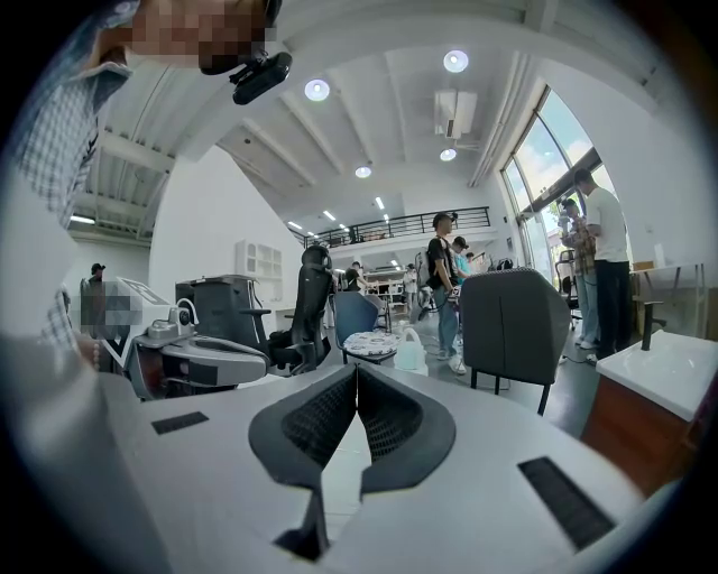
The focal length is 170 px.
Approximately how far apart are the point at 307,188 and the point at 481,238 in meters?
7.30

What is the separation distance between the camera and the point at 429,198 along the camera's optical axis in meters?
5.70

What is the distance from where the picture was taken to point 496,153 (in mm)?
3515

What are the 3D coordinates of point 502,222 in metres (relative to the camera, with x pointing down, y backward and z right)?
(-1.944, -4.317, 4.585)

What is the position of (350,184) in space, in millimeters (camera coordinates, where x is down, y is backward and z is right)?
(-4084, -6429, -348)

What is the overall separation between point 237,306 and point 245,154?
6880mm

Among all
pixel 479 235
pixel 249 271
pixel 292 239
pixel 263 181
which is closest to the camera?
pixel 249 271

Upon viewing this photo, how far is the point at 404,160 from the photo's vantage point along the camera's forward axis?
5.63 metres

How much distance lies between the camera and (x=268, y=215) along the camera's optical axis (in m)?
3.59

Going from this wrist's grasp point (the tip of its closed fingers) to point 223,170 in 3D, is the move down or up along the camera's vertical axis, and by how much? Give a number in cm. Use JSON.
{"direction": "up", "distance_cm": 232.6}

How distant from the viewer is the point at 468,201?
17.309ft

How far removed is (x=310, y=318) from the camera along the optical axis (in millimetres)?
1124

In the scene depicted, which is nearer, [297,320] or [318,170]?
[297,320]

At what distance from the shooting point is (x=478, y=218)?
5.17 m

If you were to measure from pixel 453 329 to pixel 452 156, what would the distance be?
551.8 centimetres

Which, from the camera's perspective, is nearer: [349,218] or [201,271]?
[201,271]

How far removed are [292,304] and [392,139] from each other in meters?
6.11

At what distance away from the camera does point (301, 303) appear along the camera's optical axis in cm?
102.6

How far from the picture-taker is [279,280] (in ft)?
11.54

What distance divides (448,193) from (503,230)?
2382 mm

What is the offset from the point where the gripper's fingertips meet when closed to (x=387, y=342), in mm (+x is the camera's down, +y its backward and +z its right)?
(358, -1019, 204)

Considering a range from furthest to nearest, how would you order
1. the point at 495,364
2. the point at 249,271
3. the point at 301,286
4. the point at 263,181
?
the point at 263,181 > the point at 249,271 > the point at 301,286 > the point at 495,364

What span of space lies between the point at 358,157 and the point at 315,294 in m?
6.78

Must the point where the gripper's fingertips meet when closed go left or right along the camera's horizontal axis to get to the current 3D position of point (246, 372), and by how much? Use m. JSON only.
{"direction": "left", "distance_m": 0.103}

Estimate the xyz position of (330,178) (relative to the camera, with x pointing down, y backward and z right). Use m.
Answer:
(-4.475, -6.551, -1.226)

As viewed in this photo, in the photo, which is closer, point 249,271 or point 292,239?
point 249,271

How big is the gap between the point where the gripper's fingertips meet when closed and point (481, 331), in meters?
0.68
